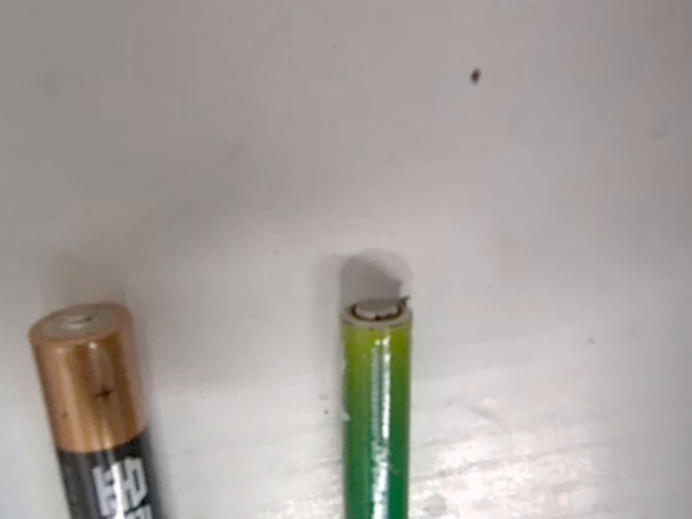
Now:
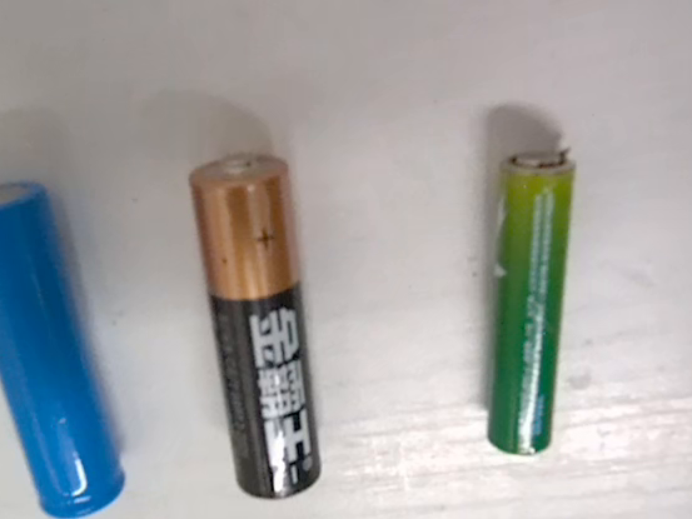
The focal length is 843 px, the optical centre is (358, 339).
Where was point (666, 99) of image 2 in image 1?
[499, 249]
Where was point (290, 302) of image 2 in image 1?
[137, 449]
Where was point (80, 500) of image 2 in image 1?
out of view
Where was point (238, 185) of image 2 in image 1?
[78, 343]
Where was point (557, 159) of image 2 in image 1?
[395, 309]
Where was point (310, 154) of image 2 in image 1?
[154, 301]
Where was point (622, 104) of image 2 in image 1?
[458, 254]
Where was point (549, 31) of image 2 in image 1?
[383, 188]
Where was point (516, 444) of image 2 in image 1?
out of view
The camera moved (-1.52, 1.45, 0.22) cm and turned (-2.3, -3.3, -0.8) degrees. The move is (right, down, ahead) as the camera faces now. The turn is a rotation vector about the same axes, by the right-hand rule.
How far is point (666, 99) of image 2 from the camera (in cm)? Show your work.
Same point in image 1: (499, 249)
Lens distortion: small, but non-square pixels can throw off triangulation
Depth by eye ~ 11.5 cm
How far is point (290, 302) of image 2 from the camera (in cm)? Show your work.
Same point in image 1: (137, 449)
Lens distortion: small, but non-square pixels can throw off triangulation
Depth by eye ~ 11.9 cm
